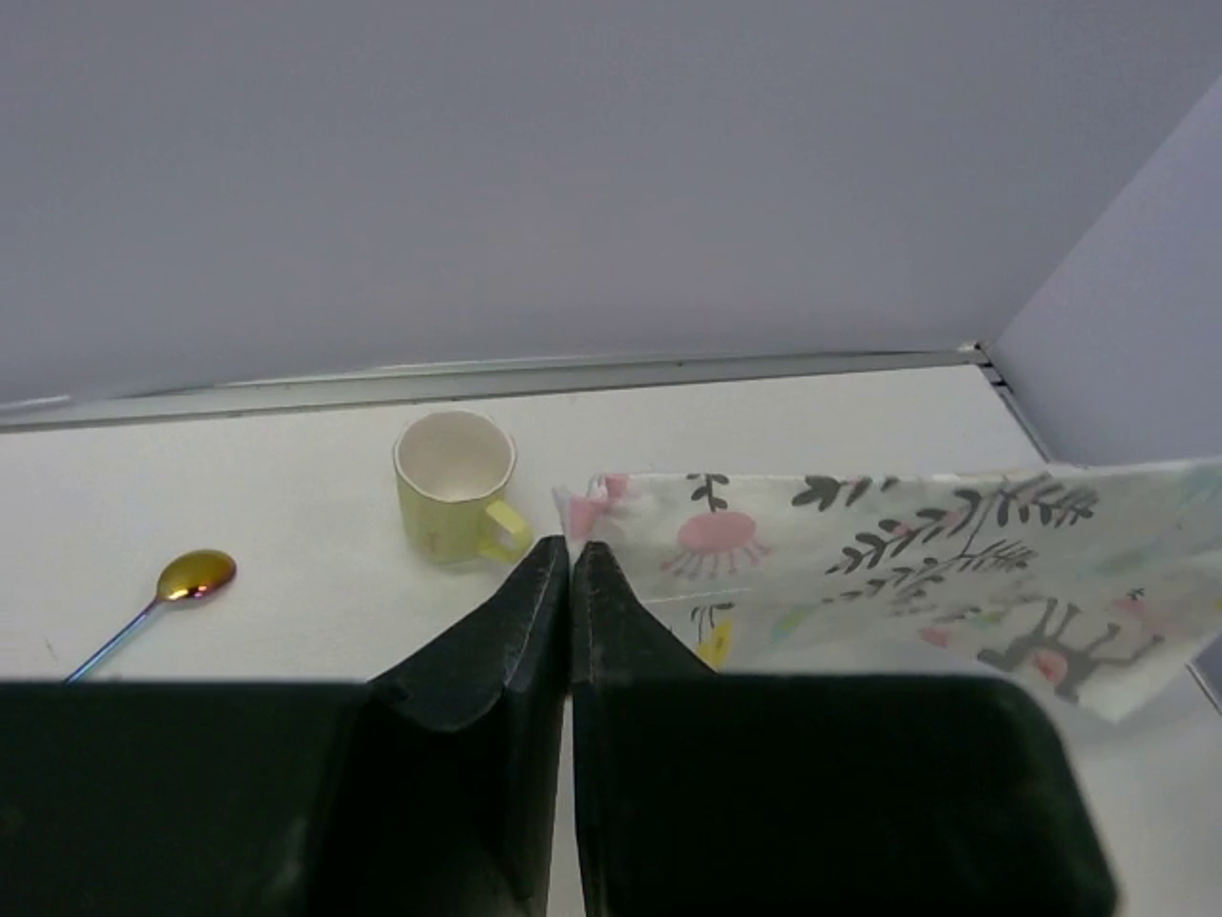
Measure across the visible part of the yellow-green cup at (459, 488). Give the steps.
Real size ≈ 11.4 cm
Edges: (444, 410), (473, 557)
Size in the image = √((473 − 444)² + (557 − 410)²) = 150 px
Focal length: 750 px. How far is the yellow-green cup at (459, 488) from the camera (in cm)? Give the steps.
Distance from the camera = focal length × real size ÷ size in the image = 750 × 11.4 ÷ 150 = 57.0 cm
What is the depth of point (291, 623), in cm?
54.0
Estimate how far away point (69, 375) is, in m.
0.603
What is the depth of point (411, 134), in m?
0.511
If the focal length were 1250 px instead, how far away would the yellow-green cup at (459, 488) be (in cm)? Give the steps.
Distance from the camera = focal length × real size ÷ size in the image = 1250 × 11.4 ÷ 150 = 95.0 cm
